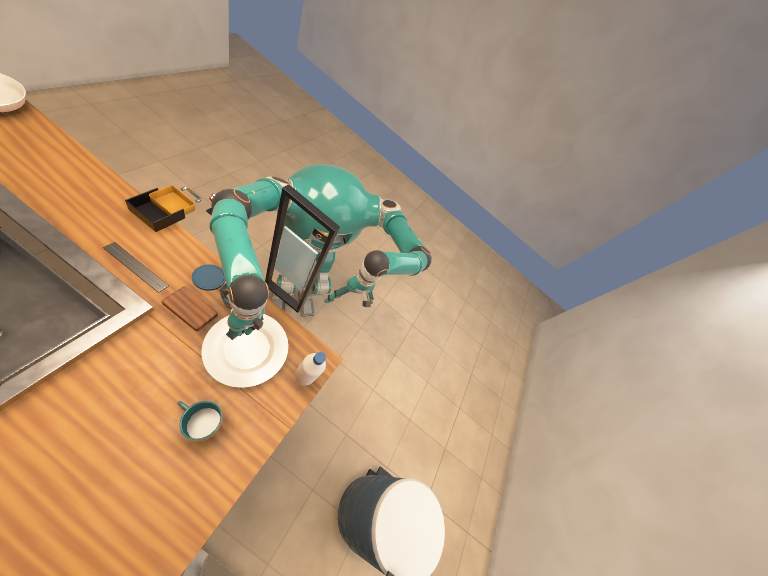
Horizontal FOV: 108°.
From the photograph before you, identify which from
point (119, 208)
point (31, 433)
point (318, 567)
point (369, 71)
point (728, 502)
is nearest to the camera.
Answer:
point (31, 433)

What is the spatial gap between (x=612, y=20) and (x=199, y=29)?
11.841ft

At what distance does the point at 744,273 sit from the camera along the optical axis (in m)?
1.667

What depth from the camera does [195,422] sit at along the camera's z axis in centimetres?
76.3

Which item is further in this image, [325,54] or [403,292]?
[325,54]

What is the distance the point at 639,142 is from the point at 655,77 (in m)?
0.524

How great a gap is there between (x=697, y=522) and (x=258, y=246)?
2.755 metres

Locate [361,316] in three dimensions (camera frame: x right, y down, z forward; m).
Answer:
(-0.177, 0.225, 2.207)

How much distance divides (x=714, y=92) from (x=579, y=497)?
131.86 inches

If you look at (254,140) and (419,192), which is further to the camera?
(419,192)

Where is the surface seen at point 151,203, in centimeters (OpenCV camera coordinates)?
(-83.4, -30.3, 100.5)

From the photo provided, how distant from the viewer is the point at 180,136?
2.302 m

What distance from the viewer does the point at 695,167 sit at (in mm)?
2655

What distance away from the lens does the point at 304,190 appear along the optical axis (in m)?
1.050

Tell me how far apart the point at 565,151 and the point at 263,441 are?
3771 millimetres

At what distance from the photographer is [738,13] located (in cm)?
206.8

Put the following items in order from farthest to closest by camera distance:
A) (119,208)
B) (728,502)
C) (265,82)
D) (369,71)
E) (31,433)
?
(369,71) → (265,82) → (728,502) → (119,208) → (31,433)

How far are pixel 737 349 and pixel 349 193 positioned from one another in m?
2.099

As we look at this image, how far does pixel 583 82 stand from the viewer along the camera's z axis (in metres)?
2.672

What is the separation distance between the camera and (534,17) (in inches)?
101.19

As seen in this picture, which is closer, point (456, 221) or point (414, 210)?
point (414, 210)

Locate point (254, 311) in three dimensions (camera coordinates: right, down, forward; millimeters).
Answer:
(-277, 50, 600)

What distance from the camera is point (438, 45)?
303.3cm
